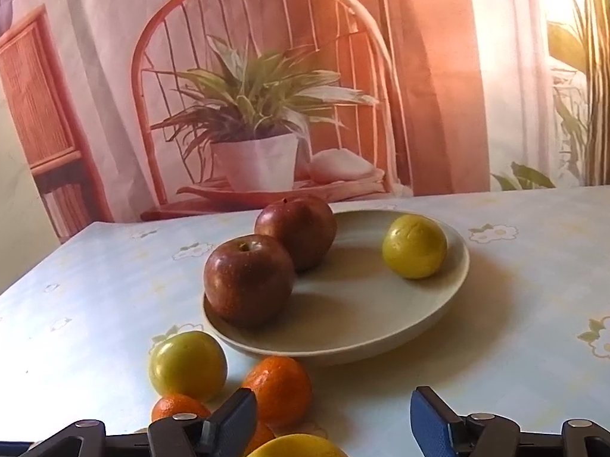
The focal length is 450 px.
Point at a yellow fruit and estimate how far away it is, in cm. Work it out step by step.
Location: (414, 242)
Endpoints: (386, 232), (443, 261)
Size in pixels = √((443 - 386)² + (261 - 232)²) = 64 px
Actual size ≈ 4.6 cm
Depth = focal length · actual size / size in pixels = 450 · 4.6 / 64 = 32.3 cm
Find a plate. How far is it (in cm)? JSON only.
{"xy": [351, 309], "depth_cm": 31.8}
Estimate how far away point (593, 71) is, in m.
0.45
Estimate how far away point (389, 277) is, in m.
0.34
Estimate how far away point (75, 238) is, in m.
0.63
